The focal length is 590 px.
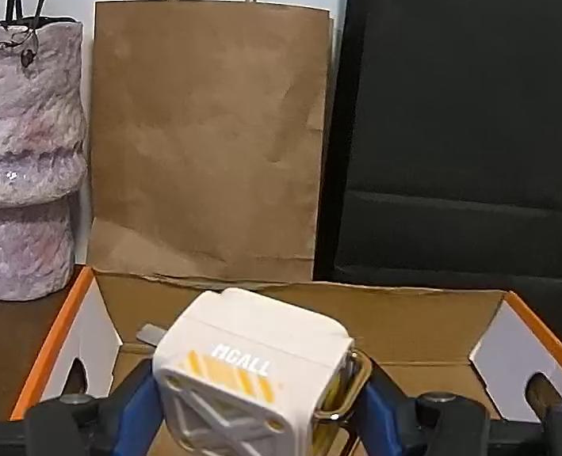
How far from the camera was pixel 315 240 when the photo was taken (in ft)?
1.752

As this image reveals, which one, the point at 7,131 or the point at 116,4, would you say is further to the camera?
the point at 116,4

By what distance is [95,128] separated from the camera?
510mm

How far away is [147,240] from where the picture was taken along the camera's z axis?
524 millimetres

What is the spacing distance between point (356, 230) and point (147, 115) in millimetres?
203

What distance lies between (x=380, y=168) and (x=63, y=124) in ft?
0.854

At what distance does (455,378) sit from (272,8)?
13.31 inches

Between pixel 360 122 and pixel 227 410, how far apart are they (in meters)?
0.351

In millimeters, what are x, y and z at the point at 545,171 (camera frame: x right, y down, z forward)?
(227, -48, 471)

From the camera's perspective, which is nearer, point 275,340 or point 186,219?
point 275,340

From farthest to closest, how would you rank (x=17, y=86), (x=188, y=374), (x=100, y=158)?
1. (x=100, y=158)
2. (x=17, y=86)
3. (x=188, y=374)

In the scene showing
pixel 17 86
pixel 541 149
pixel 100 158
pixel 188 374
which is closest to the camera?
pixel 188 374

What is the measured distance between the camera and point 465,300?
0.450 metres

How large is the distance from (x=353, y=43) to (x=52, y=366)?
0.334 metres

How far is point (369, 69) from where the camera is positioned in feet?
1.438

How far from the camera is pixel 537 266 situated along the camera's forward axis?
0.501 meters

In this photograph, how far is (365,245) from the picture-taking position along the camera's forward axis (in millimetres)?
484

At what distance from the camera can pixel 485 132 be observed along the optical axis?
45.9cm

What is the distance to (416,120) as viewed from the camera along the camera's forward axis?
0.454 meters

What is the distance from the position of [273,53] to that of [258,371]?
0.392 metres

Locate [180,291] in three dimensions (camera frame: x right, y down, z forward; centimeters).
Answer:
(-7.4, 4.7, 42.8)

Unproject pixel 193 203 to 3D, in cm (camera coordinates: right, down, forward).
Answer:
(-7.5, -2.1, 50.7)

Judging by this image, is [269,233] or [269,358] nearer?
[269,358]
